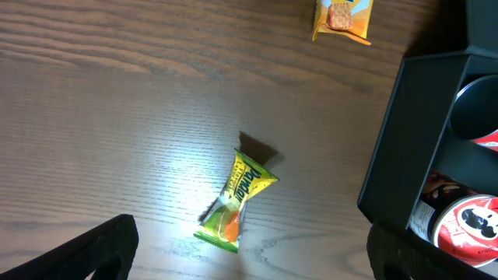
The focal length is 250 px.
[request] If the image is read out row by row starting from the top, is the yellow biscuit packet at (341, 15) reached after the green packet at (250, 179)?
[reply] no
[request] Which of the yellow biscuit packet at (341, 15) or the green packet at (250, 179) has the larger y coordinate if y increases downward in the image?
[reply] the green packet
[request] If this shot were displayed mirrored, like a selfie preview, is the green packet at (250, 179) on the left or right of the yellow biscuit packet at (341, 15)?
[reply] right
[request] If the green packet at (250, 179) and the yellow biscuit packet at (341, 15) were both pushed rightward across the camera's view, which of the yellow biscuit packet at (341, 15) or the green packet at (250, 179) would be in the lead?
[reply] the yellow biscuit packet
